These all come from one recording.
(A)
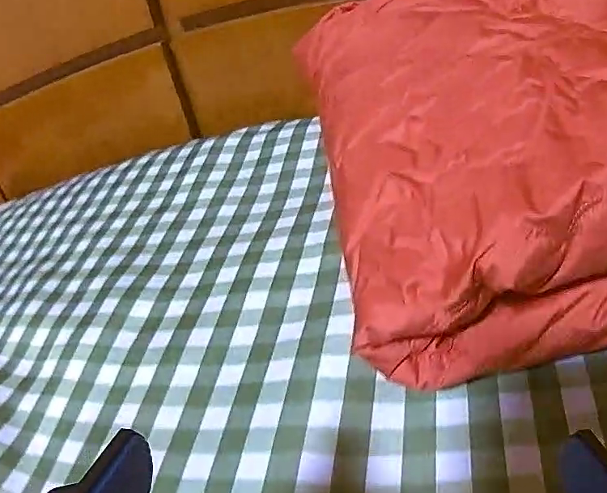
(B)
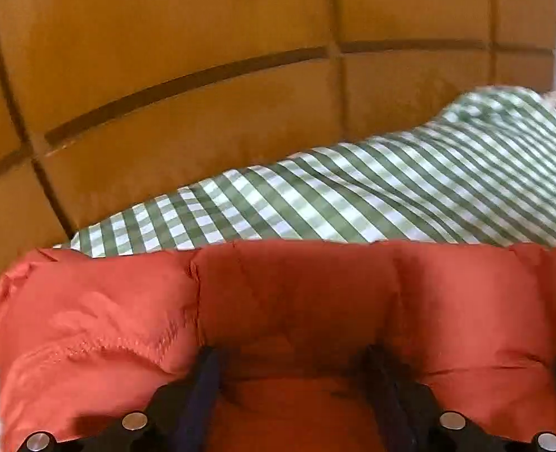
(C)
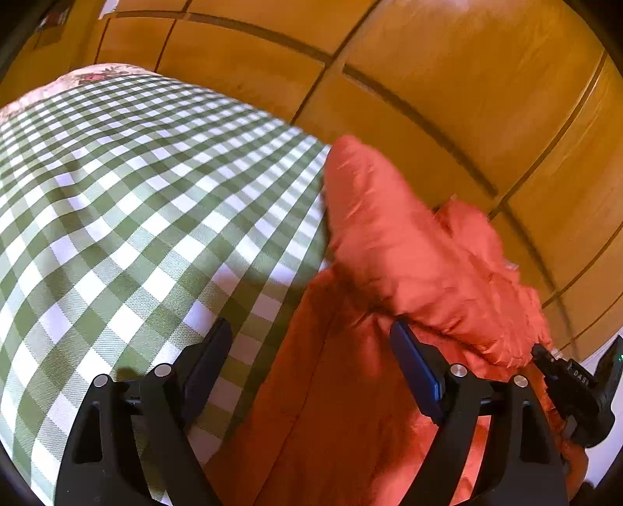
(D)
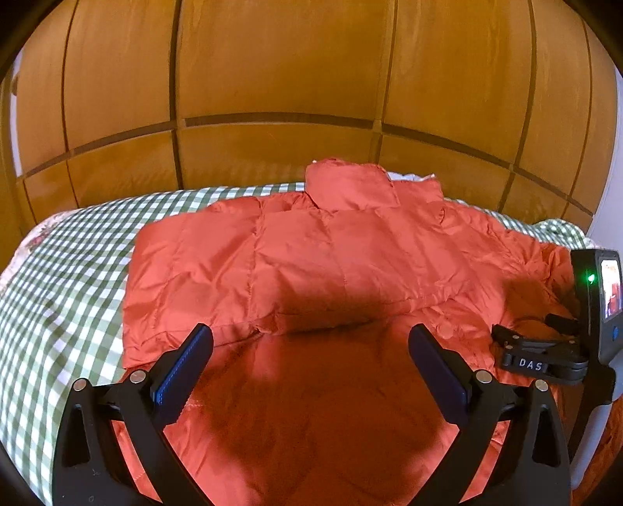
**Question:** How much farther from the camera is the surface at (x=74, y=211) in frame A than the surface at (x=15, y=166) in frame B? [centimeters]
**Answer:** 17.8 centimeters.

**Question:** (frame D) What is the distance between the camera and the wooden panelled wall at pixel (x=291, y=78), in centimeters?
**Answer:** 33.3 centimeters.

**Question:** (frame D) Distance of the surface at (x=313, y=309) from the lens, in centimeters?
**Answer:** 16.6 centimeters.

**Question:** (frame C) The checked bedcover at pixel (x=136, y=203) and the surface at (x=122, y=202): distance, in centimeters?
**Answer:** 1.0 centimeters.

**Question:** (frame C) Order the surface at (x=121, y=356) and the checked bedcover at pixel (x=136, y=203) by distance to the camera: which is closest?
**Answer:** The surface at (x=121, y=356).

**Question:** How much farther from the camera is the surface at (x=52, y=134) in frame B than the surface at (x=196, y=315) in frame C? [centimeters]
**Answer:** 20.2 centimeters.

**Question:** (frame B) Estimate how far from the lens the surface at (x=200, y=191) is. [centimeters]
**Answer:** 40.7 centimeters.

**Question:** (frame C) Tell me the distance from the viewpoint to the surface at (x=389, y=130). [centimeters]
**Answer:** 34.9 centimeters.

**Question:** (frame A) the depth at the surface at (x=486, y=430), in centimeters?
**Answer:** 18.4 centimeters.

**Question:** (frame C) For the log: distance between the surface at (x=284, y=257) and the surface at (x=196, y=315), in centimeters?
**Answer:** 7.5 centimeters.

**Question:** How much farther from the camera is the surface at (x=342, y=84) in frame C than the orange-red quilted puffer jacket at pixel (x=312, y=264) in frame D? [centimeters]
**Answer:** 12.6 centimeters.

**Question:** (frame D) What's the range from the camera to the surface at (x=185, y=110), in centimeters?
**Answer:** 35.3 centimeters.

